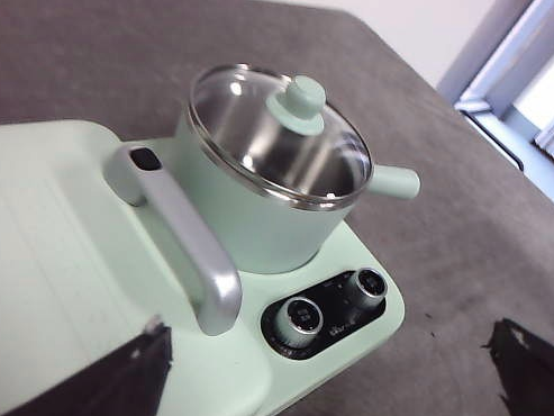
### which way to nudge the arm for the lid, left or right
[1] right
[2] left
2

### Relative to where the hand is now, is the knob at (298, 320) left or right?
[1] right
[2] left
2

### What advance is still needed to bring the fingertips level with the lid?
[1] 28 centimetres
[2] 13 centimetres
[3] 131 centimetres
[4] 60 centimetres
1

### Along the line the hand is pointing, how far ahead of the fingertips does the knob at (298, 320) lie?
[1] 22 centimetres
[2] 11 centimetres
1

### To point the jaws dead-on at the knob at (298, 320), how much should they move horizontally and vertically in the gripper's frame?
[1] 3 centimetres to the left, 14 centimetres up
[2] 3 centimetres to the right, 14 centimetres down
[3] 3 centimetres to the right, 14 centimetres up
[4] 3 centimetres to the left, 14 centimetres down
4

